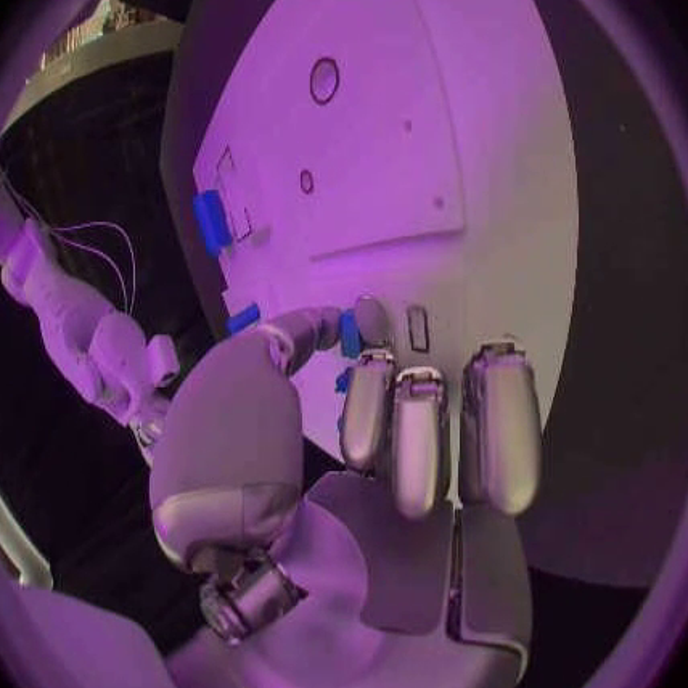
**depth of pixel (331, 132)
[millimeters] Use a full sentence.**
From the viewpoint of this photo, pixel (331, 132) is 99mm away.

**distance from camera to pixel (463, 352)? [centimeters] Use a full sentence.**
In this image, the depth of pixel (463, 352) is roughly 10.9cm.

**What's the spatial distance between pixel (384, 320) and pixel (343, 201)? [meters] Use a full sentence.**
The estimated distance from pixel (343, 201) to pixel (384, 320) is 0.062m.

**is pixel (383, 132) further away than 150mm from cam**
No

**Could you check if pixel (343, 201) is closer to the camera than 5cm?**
No

